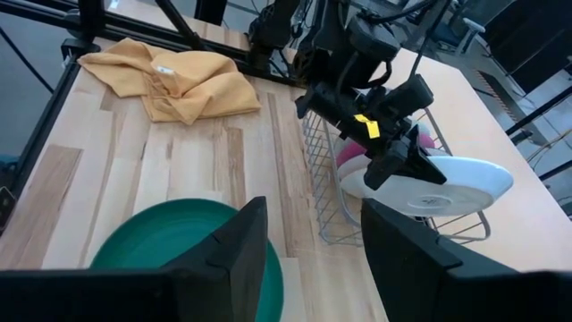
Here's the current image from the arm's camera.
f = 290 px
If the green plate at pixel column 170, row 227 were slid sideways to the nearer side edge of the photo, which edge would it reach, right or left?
Left.

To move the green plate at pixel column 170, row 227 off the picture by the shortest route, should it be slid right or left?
Left.

